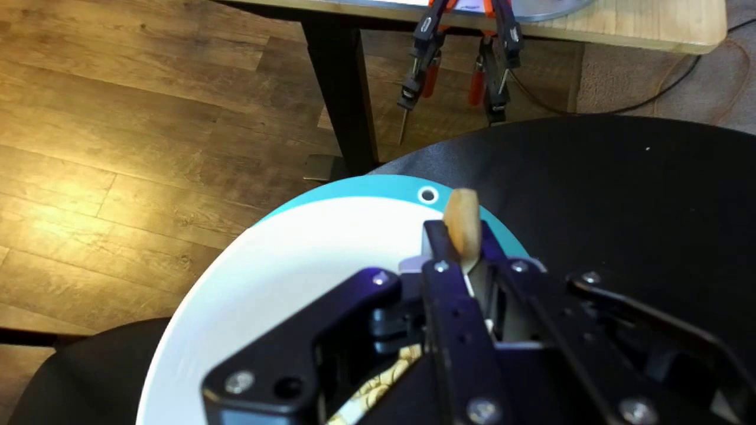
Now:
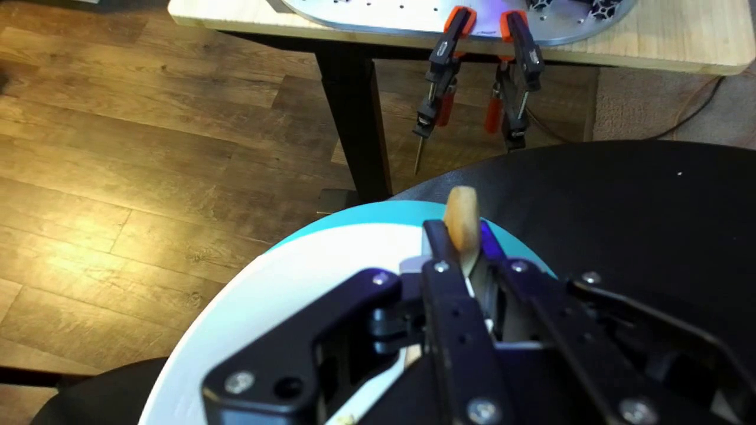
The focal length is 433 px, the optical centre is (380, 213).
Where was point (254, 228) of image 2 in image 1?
[241, 193]
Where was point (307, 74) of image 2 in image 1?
[292, 35]
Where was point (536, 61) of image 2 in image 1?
[516, 39]
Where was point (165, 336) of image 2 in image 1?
[156, 298]
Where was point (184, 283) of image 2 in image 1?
[173, 247]
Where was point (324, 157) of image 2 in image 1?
[310, 122]
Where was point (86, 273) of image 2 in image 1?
[74, 237]
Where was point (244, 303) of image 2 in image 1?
[239, 271]
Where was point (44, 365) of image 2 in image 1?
[37, 326]
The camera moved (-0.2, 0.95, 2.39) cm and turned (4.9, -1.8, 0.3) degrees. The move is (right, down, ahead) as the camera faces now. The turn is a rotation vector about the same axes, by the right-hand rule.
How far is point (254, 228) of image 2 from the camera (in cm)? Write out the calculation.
In image 1: (241, 193)
Lens distortion: small
Corrected for the turn = (241, 193) rotated by (-4.9, 1.8, -0.3) degrees = (256, 231)
Shift in y = 231 - 228 = 3 px, too small to triangulate
Estimated depth ≈ 129.8 cm
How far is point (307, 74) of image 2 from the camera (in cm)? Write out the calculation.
In image 1: (292, 35)
Lens distortion: small
Corrected for the turn = (292, 35) rotated by (-4.9, 1.8, -0.3) degrees = (308, 78)
Shift in y = 78 - 74 = 4 px, too small to triangulate
Estimated depth ≈ 150.6 cm
